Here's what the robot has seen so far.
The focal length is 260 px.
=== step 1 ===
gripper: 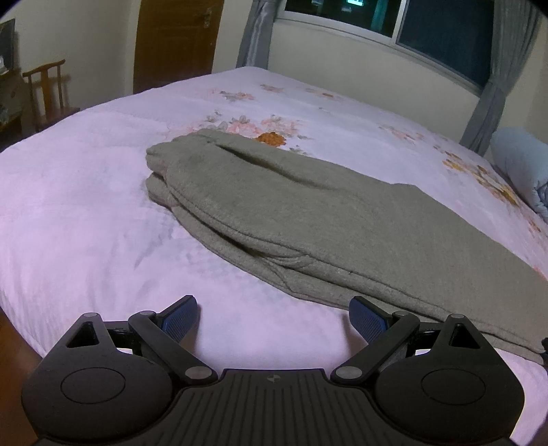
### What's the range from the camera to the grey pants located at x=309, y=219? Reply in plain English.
The camera is 22.0 cm from the grey pants located at x=309, y=219.

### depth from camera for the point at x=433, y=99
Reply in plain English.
Its depth is about 133.1 cm.

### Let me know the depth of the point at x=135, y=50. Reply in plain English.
The depth is 152.6 cm.

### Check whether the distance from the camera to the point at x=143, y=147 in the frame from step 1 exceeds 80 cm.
no

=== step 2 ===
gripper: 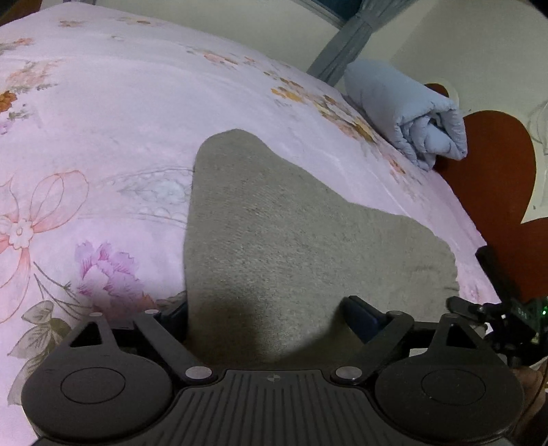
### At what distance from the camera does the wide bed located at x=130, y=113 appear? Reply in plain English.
The depth is 21.6 cm.

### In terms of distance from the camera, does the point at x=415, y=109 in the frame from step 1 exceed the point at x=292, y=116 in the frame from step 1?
yes

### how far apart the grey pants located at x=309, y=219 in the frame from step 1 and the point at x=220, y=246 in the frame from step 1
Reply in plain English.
My estimate is 7.9 cm.

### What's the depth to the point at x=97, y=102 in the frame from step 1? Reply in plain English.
Approximately 154.6 cm.

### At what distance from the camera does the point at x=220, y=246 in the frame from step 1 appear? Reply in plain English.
It's roughly 19.5 cm from the lens.

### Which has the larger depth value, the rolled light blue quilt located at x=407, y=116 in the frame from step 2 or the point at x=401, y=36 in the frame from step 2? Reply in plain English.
The farther one is the point at x=401, y=36 in the frame from step 2.

